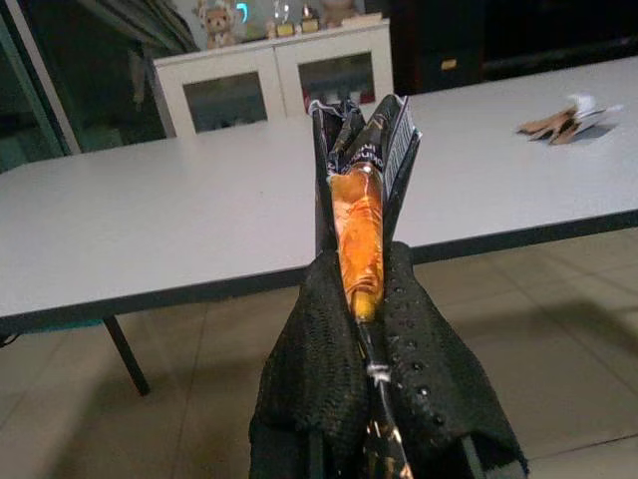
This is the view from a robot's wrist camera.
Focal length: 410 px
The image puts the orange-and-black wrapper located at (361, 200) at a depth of 9.1 cm.
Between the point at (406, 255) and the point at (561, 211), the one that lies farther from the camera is the point at (561, 211).
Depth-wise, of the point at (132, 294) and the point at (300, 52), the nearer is the point at (132, 294).
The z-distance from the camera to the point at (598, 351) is 102.6 cm.
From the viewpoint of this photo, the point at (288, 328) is 7.2 cm away.
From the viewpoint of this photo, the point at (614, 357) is 100.3 cm away.
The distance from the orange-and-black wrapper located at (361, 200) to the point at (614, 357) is 119.7 cm.
